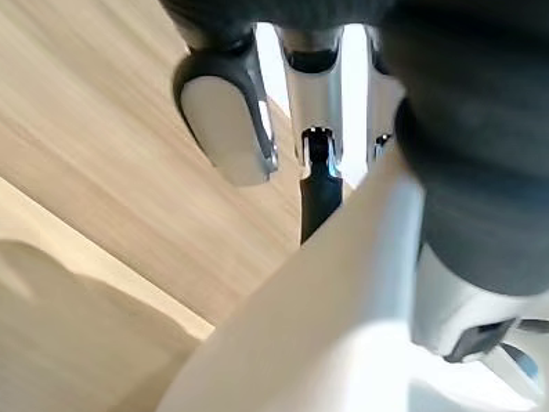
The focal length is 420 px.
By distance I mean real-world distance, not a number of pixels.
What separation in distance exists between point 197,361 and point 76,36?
0.282 feet

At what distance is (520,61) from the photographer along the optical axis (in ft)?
0.161

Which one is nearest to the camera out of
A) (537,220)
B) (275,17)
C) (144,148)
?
(537,220)

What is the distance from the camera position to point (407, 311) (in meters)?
0.059

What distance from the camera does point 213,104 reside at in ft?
0.340

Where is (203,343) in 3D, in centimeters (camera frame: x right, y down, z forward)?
(-1.7, 3.5, 10.7)

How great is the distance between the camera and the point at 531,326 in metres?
0.135

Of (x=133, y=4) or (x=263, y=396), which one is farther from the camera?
(x=133, y=4)

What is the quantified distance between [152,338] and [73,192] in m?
0.038

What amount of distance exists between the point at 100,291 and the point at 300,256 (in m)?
0.046

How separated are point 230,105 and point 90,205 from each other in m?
0.040

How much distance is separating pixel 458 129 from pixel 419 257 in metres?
0.023

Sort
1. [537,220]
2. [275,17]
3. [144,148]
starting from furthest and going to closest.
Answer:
1. [144,148]
2. [275,17]
3. [537,220]

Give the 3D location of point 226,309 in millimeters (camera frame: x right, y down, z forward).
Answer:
(-13, 29, 119)

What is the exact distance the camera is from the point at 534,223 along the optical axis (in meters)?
0.056

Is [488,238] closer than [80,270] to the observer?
Yes

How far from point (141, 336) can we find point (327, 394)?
0.194ft

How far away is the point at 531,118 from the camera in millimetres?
54

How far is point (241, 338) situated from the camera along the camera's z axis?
91 mm

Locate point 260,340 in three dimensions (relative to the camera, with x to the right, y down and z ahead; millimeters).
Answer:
(-3, 27, 83)

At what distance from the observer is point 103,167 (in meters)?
0.111

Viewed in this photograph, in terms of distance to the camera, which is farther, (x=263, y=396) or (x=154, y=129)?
(x=154, y=129)

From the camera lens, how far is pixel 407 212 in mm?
64
